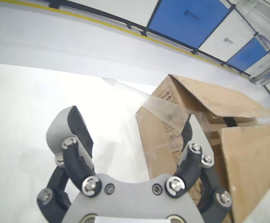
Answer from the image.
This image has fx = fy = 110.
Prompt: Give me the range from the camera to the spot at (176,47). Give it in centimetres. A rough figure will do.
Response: Roughly 253 cm.

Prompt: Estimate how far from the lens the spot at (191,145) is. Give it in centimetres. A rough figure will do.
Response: Roughly 9 cm.

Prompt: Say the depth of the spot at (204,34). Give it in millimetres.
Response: 2439 mm.

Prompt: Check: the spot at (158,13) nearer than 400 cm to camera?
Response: Yes.

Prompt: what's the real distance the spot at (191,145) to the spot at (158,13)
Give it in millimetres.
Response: About 2545 mm.

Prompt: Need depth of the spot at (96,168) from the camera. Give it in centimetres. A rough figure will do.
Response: Somewhere near 23 cm.

